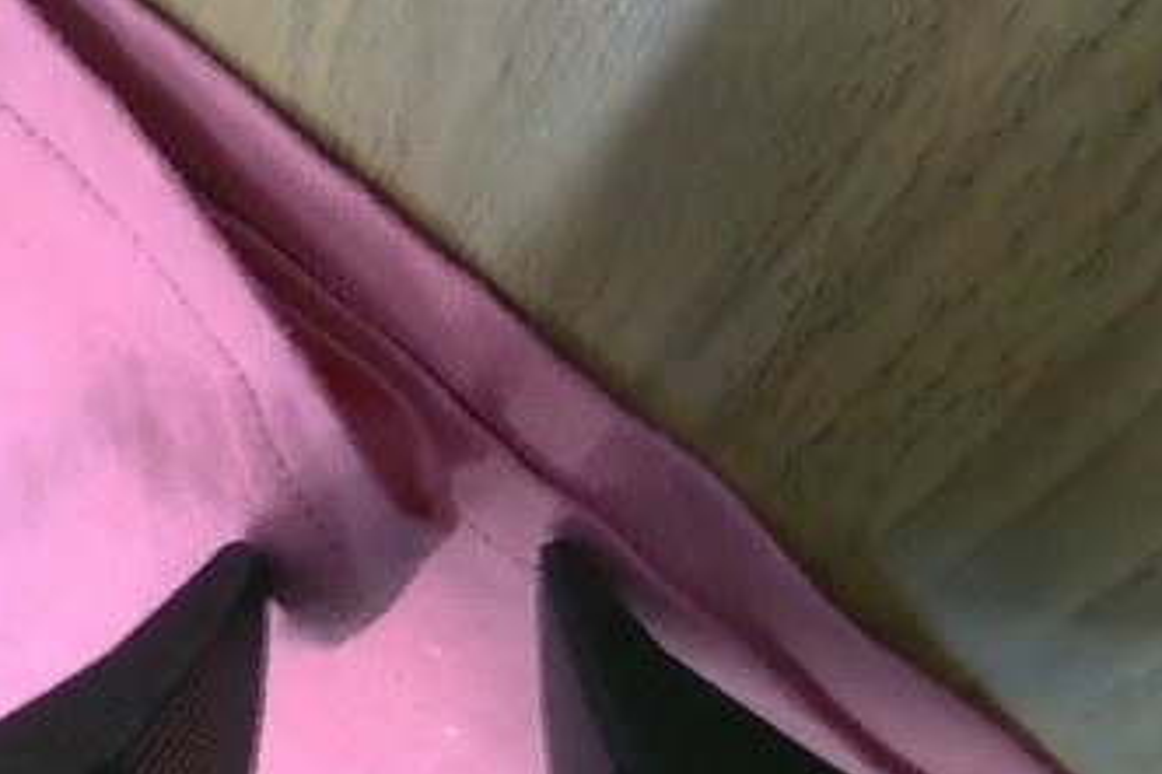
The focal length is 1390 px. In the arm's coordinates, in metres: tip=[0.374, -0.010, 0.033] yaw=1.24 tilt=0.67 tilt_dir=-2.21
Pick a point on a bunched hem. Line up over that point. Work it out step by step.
Bunched hem: at (344, 544)
Spot straight below the gripper: (411, 566)
Offset right in the image ≈ -0.008 m
Offset up in the image ≈ 0.001 m
Image right, in the arm's axes = (cos(yaw), sin(yaw)) = (cos(1.24), sin(1.24)) = (0.325, 0.946)
Image up, in the arm's axes = (-sin(yaw), cos(yaw)) = (-0.946, 0.325)
Move = offset right × image right + offset up × image up = -0.008 × (0.325, 0.946) + 0.001 × (-0.946, 0.325) = (-0.004, -0.007) m
New position = tip + move = (0.374, -0.010) + (-0.004, -0.007) = (0.370, -0.017) m
Length of the move = √((-0.004)² + (-0.007)²) = 0.008 m
Lined up already (within 0.02 m)? 0.008 < 0.02, so yes
